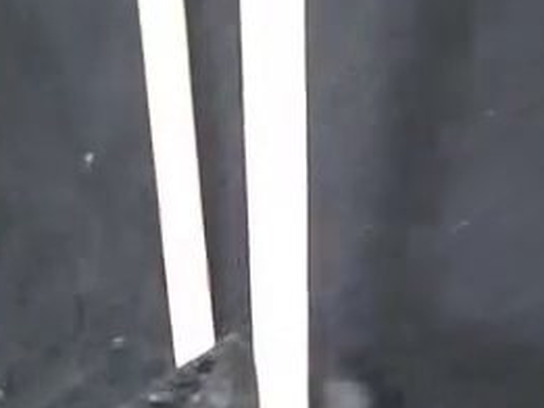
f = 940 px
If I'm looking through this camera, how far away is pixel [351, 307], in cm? 14.0 centimetres
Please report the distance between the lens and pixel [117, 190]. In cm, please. 13.8 centimetres
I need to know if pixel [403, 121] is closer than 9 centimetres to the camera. No
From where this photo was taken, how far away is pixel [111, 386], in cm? 14.3 centimetres
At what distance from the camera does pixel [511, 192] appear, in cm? 13.7 centimetres
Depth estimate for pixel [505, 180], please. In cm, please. 13.7 centimetres
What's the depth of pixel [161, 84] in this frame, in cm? 13.4 centimetres
